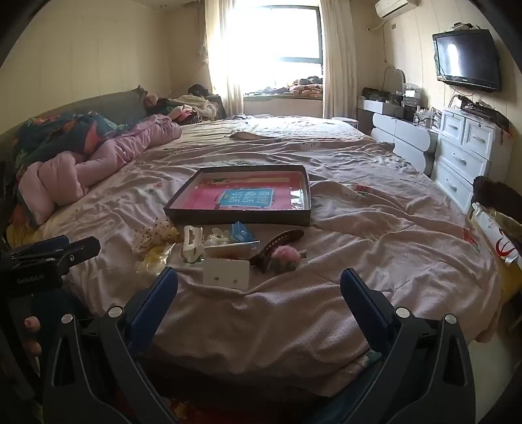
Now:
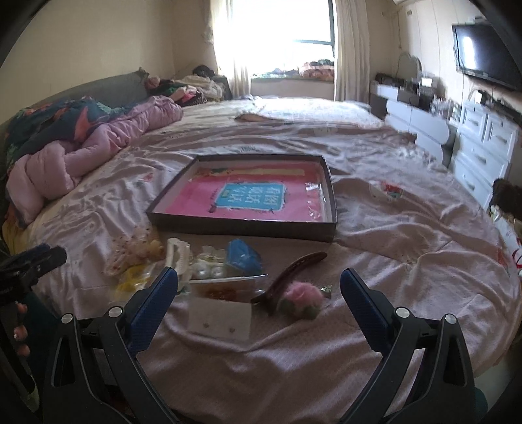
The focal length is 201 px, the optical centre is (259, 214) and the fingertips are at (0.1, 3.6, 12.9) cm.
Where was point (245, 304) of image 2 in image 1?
[245, 261]
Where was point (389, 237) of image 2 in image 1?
[354, 221]
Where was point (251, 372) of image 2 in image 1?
[250, 309]
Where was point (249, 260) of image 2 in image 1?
[247, 235]
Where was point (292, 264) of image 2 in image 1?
[277, 236]
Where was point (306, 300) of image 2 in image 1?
[287, 257]
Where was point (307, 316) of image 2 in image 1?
[289, 269]
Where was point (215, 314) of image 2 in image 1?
[223, 270]
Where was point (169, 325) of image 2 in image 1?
[187, 282]
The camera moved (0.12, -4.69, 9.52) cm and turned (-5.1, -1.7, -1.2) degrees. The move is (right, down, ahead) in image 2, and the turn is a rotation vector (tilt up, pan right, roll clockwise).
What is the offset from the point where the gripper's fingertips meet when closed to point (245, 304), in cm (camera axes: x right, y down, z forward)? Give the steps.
Match in image 1: (245, 261)
Lens distortion: too large to triangulate
Depth ≈ 18.0 cm
Right of the camera ≈ -1.3 cm
Down from the camera ≈ 8.7 cm
From the fingertips = (right, down, depth) − fingertips = (-1.3, 8.7, 18.0) − (0.1, 3.6, 12.9) = (-1.4, 5.1, 5.1) cm
If I closed now, would that point be between the fingertips? no
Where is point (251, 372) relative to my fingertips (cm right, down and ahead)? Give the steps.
Match in image 1: (250, 309)
Lens distortion: too large to triangulate
Depth ≈ 13.7 cm
Right of the camera ≈ -0.7 cm
Down from the camera ≈ 14.1 cm
From the fingertips = (right, down, depth) − fingertips = (-0.7, 14.1, 13.7) − (0.1, 3.6, 12.9) = (-0.8, 10.5, 0.8) cm
If I closed now, would that point be between the fingertips? no
